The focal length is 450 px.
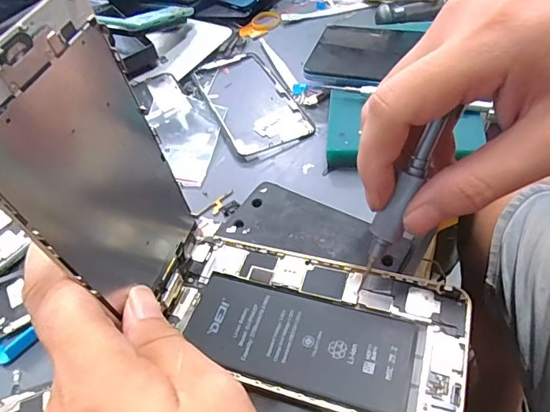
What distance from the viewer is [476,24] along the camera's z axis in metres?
0.170

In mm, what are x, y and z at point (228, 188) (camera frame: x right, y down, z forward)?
(-33, -13, 326)

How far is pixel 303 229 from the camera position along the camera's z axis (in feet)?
0.899

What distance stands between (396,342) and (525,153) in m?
0.104

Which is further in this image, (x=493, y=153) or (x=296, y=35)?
(x=296, y=35)

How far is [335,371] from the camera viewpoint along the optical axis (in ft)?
0.699

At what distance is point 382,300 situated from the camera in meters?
0.233

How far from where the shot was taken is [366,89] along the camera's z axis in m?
0.334

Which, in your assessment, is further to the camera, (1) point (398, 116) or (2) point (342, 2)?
(2) point (342, 2)

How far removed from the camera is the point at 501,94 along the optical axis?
0.575ft

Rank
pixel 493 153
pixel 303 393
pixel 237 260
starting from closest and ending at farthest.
pixel 493 153 < pixel 303 393 < pixel 237 260

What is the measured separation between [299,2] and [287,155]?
245 millimetres

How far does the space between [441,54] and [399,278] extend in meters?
0.117

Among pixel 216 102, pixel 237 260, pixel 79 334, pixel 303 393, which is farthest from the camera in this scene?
pixel 216 102

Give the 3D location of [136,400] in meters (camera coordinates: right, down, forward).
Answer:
(-0.046, 0.064, 0.149)

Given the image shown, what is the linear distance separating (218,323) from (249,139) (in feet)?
0.538

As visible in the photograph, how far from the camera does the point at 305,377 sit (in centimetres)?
21.3

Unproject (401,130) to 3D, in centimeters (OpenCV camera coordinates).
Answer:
(5.1, -3.1, 18.2)

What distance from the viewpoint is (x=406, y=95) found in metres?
0.175

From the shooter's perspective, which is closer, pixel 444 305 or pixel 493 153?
pixel 493 153

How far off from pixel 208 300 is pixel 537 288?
1.331ft

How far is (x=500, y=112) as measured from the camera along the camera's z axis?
18.4 centimetres

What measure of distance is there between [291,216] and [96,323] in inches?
5.65
